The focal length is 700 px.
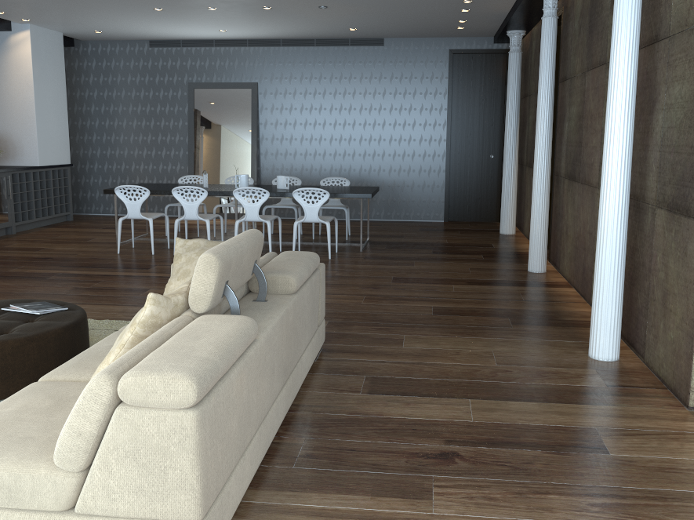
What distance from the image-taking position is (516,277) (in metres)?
7.11

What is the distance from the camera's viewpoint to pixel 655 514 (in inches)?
104

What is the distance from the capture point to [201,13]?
9165mm

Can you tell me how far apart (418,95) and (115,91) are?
17.1ft

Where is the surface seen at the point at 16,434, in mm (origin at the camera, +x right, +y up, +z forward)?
(-1142, -602, 2424)

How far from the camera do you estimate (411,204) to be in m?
11.7

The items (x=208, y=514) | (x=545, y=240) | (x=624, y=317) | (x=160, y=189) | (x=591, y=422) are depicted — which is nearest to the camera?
(x=208, y=514)

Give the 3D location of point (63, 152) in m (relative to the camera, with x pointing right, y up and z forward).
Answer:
(-4.54, 1.72, 11.16)

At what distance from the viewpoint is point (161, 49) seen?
11.8 meters

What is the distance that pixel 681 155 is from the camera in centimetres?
384

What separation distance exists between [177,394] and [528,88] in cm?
897

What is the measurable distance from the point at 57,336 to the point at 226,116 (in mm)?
8417

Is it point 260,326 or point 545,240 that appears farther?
point 545,240

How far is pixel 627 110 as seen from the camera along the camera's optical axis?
13.8 feet

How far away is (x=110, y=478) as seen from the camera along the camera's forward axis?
219 centimetres

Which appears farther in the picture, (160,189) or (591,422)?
(160,189)

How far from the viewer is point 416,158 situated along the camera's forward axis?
38.0ft

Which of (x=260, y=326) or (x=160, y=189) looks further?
(x=160, y=189)

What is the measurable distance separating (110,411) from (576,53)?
5958mm

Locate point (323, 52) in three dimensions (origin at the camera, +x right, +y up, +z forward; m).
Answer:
(-0.39, 3.42, 11.45)

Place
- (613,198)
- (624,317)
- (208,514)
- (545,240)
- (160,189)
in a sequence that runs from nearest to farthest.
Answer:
1. (208,514)
2. (613,198)
3. (624,317)
4. (545,240)
5. (160,189)

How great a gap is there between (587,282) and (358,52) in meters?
6.73

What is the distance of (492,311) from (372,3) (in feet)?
14.8
